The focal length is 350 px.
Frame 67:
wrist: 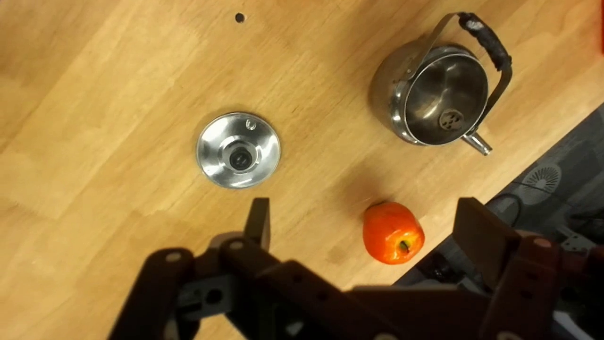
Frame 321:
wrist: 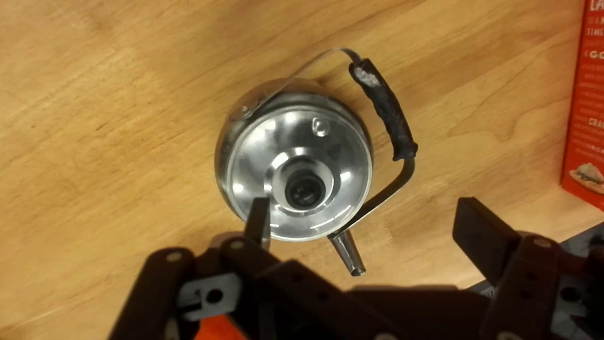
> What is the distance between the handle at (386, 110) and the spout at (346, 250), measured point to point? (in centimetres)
11.0
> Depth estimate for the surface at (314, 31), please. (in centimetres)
26.2
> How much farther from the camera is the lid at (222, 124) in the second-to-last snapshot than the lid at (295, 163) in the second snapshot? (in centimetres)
16.6
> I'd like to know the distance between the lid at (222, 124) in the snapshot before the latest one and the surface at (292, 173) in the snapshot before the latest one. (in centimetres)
10.9
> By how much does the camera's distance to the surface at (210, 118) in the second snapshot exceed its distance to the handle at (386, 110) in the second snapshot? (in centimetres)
5.0
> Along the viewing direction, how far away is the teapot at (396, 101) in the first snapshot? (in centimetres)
35.4
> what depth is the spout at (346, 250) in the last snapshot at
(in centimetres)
26.7
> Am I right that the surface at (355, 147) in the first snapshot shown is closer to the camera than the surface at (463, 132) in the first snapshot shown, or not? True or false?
False.
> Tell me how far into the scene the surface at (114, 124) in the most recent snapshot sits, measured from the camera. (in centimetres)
26.9
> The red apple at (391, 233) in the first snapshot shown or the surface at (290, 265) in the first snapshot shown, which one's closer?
surface at (290, 265) in the first snapshot shown
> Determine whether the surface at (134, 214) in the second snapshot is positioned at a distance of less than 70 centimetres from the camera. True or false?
True.
